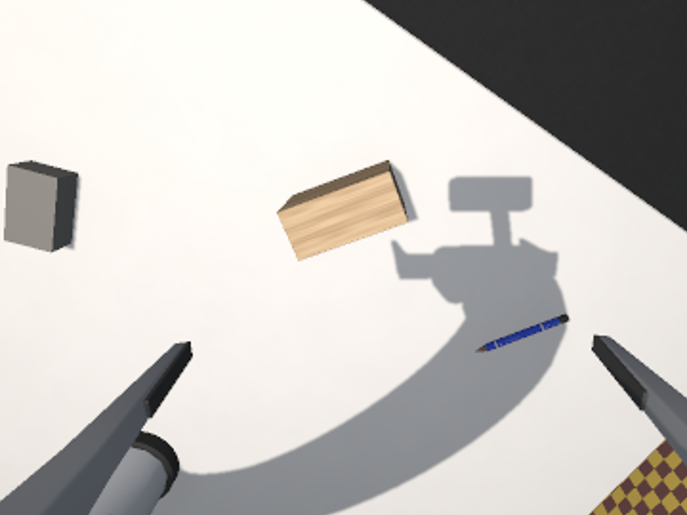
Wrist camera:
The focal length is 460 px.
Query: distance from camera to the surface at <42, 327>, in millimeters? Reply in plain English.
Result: It's roughly 532 mm from the lens.
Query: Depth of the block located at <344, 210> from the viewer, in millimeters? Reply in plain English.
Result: Its depth is about 384 mm.
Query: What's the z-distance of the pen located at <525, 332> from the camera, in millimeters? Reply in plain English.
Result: Its depth is about 478 mm.
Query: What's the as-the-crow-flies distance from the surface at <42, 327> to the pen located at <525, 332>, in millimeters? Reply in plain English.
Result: I'd say 518 mm.
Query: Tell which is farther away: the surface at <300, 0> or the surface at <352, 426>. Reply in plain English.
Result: The surface at <352, 426>, I'd say.
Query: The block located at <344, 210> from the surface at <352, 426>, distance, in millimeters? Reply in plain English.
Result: ~283 mm
